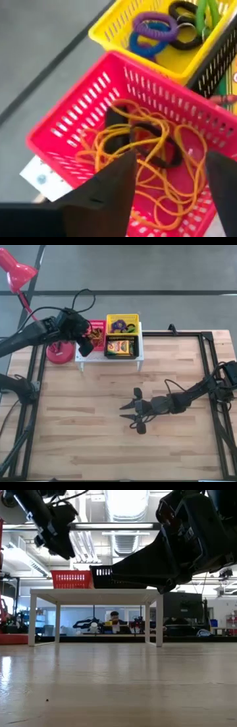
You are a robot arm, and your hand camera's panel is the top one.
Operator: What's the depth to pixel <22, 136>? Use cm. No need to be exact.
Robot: approximately 126 cm
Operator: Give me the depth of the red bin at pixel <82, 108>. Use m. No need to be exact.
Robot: approximately 0.20 m
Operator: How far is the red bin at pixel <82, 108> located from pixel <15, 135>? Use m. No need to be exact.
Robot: approximately 1.20 m
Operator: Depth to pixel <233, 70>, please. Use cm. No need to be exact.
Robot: approximately 18 cm
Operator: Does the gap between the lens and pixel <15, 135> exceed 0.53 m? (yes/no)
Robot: yes
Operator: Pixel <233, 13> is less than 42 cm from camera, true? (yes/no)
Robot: yes
